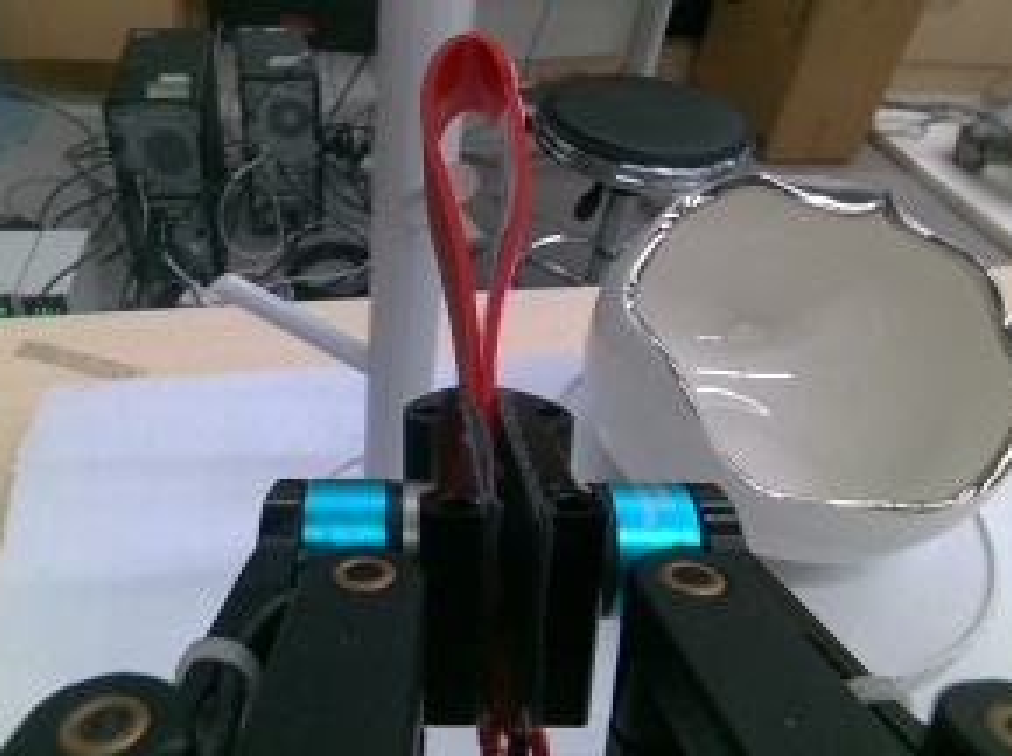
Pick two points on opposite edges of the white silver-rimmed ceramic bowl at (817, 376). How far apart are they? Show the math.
Actual span ≈ 12.6 cm
Edge pixels: (622, 258), (1000, 478)
Apparent span = √((1000 − 622)² + (478 − 258)²) = 437 px
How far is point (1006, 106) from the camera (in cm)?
220.0
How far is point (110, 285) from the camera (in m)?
1.521
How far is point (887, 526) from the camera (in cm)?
21.3
